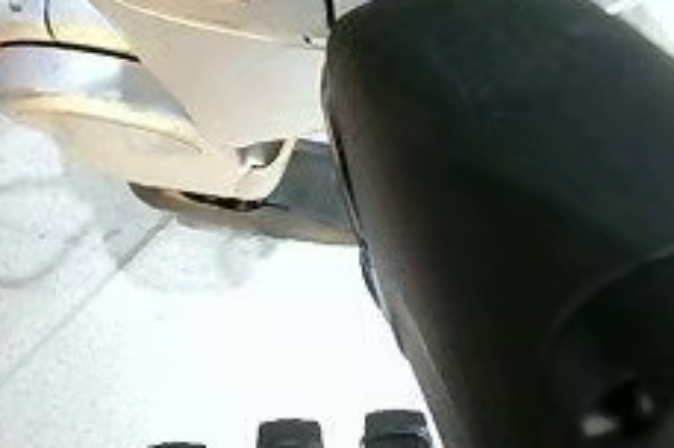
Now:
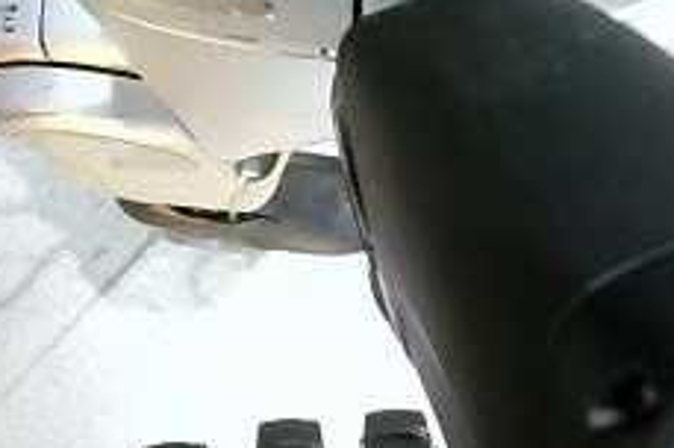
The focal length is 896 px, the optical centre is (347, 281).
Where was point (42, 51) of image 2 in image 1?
[47, 31]
